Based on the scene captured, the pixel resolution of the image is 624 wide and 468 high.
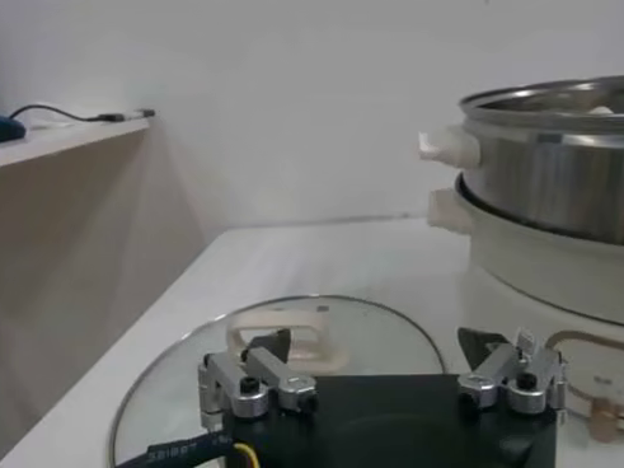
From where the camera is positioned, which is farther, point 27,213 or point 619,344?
point 27,213

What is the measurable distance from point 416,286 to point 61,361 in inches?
32.38

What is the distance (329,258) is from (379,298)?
0.134 m

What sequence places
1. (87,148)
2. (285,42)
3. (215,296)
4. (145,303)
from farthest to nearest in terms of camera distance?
(145,303)
(87,148)
(285,42)
(215,296)

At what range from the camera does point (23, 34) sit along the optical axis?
0.716 metres

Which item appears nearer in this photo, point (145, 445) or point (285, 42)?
point (145, 445)

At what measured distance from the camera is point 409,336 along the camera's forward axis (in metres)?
0.405

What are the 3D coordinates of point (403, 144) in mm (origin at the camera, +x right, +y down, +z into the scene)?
(151, -146, 674)

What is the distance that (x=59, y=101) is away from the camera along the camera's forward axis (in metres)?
0.746

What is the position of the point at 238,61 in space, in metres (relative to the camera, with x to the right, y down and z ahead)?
(-0.114, -0.271, 0.672)

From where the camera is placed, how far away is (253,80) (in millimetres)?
678

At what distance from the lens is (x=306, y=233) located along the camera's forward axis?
710 mm

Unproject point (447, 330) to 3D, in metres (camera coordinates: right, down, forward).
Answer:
(0.139, 0.097, 0.411)

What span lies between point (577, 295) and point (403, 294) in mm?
245

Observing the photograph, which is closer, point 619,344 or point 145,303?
point 619,344

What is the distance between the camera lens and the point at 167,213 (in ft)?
2.571

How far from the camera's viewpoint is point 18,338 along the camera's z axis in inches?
36.81

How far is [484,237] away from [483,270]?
0.033 metres

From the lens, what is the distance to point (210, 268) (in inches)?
24.84

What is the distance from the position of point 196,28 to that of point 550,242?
61.9 centimetres

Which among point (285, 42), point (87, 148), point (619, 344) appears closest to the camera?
point (619, 344)

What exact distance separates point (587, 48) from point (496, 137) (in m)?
0.451

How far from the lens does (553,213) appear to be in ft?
0.806
